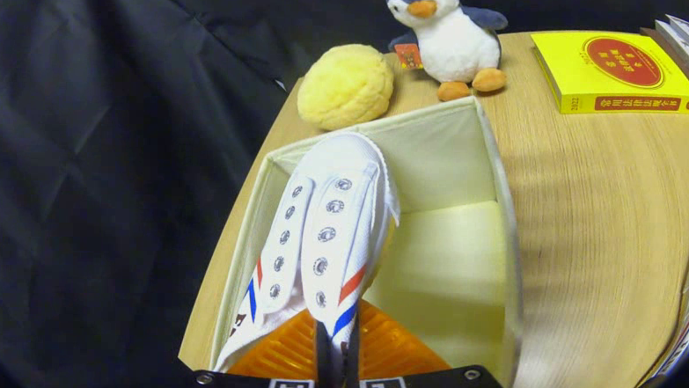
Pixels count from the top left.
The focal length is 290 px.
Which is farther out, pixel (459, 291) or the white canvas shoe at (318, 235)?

Pixel (459, 291).

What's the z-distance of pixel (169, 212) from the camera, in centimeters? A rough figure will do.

85 cm.

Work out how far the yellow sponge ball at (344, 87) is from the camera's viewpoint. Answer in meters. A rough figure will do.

0.43 m.

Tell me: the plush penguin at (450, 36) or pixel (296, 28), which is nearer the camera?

The plush penguin at (450, 36).

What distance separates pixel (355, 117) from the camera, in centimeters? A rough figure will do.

45 cm.

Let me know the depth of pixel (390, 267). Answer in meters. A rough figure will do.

0.32 m.

